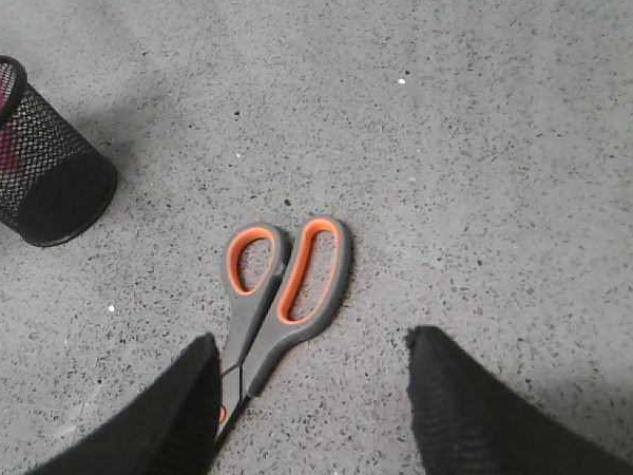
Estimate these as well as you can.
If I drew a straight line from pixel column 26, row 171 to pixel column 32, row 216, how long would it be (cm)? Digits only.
3.8

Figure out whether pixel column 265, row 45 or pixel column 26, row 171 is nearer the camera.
pixel column 26, row 171

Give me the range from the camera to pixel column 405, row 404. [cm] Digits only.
24.0

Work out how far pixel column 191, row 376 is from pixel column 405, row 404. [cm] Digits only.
16.9

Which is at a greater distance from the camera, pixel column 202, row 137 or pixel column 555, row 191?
pixel column 202, row 137

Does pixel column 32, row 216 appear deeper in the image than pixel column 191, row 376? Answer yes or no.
yes

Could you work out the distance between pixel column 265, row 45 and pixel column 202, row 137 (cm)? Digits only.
9.8

